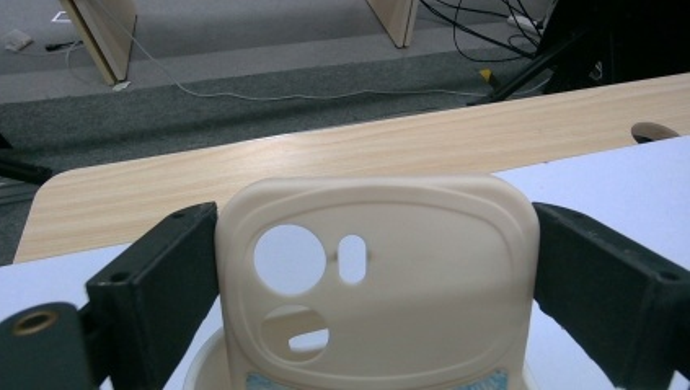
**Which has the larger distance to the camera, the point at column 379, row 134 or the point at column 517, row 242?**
The point at column 379, row 134

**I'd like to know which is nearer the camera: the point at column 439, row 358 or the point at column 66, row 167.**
The point at column 439, row 358

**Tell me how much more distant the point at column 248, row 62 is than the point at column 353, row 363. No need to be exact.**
55 in

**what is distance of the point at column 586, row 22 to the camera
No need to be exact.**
44 in

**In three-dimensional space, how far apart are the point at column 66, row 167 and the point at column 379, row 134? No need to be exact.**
47 in

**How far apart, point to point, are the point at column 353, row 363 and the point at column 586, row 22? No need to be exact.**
56 in

